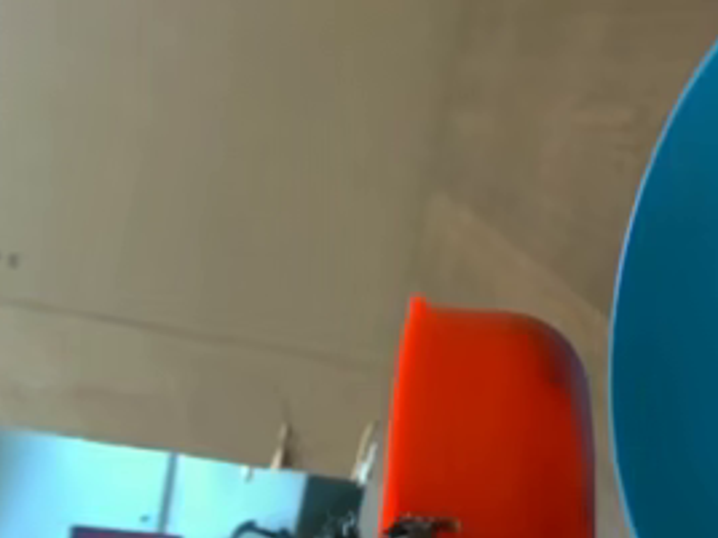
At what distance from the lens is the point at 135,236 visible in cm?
101.3

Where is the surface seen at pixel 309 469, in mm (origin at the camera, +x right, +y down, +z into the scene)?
(-62, 254, 1112)

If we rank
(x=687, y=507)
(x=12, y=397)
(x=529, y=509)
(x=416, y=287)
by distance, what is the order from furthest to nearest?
(x=12, y=397)
(x=416, y=287)
(x=687, y=507)
(x=529, y=509)

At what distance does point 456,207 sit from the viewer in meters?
0.846

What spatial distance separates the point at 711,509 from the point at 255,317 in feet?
2.749

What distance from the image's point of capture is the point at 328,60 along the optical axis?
3.143ft

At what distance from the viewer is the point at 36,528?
3935 mm

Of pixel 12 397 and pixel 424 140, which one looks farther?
pixel 12 397

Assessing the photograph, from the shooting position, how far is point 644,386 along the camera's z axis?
0.266 meters

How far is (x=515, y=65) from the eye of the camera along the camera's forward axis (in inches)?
29.03

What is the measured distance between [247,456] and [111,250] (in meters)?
0.309

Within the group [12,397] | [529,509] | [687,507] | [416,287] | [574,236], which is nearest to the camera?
[529,509]

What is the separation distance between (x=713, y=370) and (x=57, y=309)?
897 mm

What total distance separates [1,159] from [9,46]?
12.4 centimetres

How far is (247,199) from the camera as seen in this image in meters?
1.005

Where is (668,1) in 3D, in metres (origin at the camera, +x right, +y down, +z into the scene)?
(0.176, -0.152, 0.485)

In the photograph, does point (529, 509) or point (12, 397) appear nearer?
point (529, 509)

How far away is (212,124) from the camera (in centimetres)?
97.3

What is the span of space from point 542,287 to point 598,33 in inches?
6.90

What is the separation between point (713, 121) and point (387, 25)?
738 mm

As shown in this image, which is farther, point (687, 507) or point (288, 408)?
point (288, 408)

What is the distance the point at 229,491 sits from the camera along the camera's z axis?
3.684 m

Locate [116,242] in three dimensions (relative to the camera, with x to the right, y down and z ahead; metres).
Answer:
(-0.278, -0.031, 1.013)
